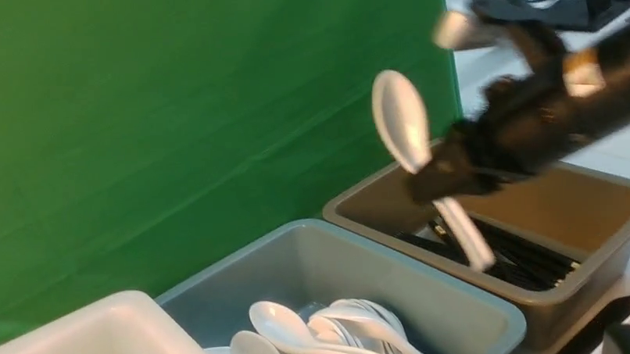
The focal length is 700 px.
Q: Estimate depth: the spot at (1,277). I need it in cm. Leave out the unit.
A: 60.4
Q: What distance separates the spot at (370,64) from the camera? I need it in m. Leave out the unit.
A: 0.817
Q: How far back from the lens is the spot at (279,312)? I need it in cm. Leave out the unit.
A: 64.1
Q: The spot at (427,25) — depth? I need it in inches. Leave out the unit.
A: 34.0
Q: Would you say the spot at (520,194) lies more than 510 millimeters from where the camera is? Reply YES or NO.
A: YES
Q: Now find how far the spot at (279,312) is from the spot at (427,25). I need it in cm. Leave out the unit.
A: 41.8
